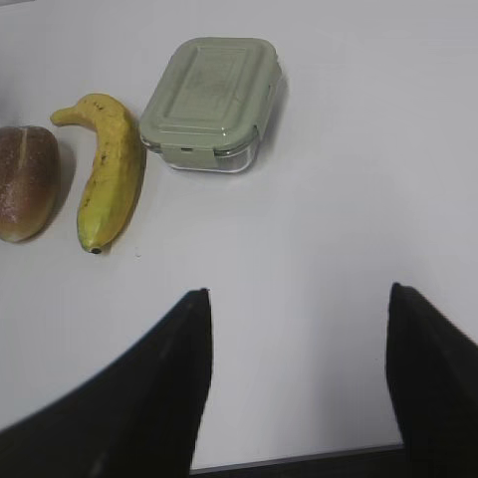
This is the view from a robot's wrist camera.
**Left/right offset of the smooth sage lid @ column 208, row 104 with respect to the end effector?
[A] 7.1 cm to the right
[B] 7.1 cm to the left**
B

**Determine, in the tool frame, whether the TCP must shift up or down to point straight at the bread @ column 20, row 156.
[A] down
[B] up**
A

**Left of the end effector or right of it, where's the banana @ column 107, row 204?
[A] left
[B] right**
A

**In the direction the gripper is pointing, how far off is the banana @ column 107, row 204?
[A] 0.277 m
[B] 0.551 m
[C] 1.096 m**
A

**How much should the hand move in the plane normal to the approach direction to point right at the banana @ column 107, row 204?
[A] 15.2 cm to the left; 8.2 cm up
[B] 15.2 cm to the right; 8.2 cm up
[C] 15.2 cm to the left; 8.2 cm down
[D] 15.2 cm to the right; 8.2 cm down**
C

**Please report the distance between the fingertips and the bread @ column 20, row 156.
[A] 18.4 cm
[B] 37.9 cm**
B

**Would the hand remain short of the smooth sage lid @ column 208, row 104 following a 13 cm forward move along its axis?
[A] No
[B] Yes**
B

